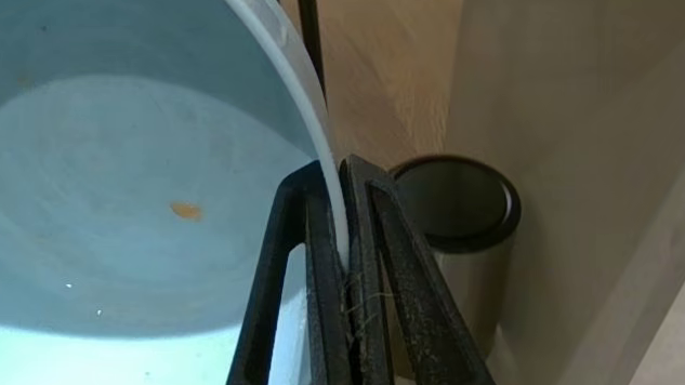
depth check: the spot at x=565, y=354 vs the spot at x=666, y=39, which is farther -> the spot at x=565, y=354
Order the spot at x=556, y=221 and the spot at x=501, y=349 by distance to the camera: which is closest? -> the spot at x=556, y=221
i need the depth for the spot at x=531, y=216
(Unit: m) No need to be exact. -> 1.03 m
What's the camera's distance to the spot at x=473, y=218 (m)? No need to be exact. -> 0.99 m
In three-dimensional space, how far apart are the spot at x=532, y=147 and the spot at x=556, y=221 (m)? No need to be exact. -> 0.11 m
